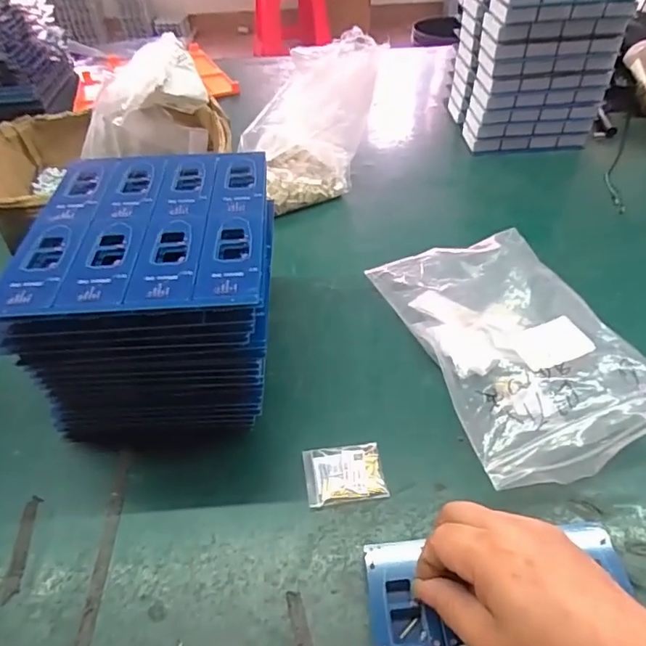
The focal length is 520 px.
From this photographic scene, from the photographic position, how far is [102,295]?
308 millimetres

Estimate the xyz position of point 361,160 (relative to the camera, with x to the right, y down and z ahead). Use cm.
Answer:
(5.2, -22.3, 70.7)

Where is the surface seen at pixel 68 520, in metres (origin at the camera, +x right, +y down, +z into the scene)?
(-0.186, 0.144, 0.378)

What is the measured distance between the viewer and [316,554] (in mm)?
355

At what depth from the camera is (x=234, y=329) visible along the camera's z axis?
0.33 m

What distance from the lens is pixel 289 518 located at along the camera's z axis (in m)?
0.37

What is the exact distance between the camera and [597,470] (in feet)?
1.22

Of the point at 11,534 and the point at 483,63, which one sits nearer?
the point at 11,534

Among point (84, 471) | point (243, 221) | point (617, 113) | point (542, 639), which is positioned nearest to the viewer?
point (542, 639)

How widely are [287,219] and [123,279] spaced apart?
34.0 centimetres

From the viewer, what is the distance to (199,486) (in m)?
0.39

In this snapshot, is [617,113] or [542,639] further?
[617,113]

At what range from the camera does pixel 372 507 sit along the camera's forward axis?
14.81 inches

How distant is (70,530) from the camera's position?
0.37 meters

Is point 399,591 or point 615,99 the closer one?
point 399,591

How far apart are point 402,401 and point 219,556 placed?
18.7cm

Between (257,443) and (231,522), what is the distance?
0.07 meters

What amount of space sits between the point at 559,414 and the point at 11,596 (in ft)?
1.27

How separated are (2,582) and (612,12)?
82.4cm

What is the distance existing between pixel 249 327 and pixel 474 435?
0.18 m

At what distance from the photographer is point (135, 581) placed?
34.7 centimetres

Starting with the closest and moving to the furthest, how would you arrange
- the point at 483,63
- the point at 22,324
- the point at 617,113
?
the point at 22,324 < the point at 483,63 < the point at 617,113

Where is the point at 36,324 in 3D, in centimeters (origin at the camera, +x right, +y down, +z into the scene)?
(-17.6, 0.1, 31.8)
